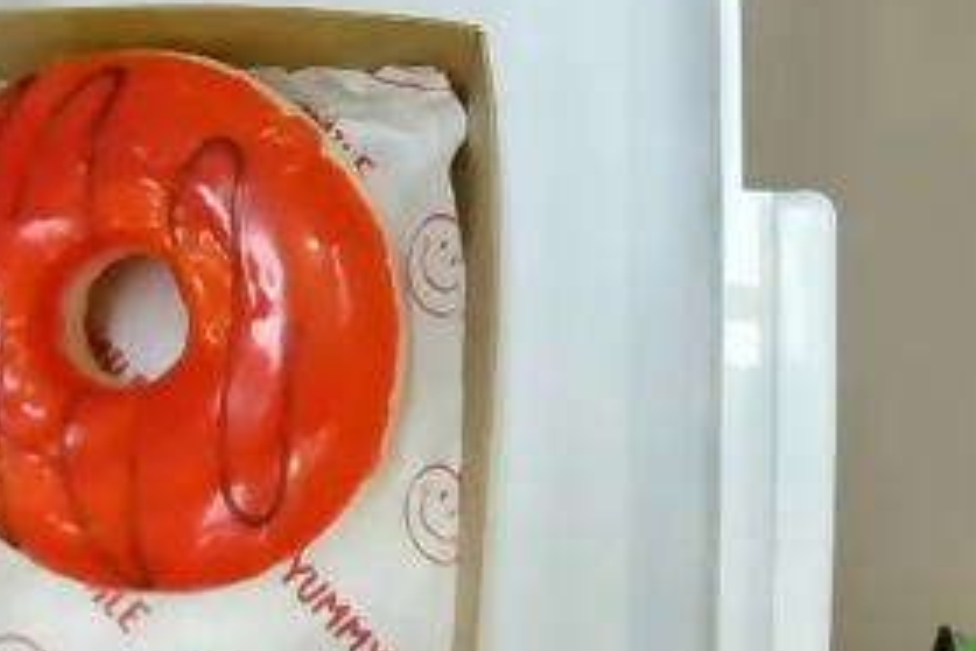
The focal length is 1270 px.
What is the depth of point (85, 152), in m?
0.20
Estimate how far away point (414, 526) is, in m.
0.23
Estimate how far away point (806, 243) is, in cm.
20.3
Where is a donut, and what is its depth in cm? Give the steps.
Pixel: (190, 477)
Edges: (146, 54), (146, 589)
Apparent size = 589 - 54 = 535 px
Real size ≈ 8.8 cm
Depth = focal length × real size / apparent size = 1270 × 8.8 / 535 = 20.9 cm
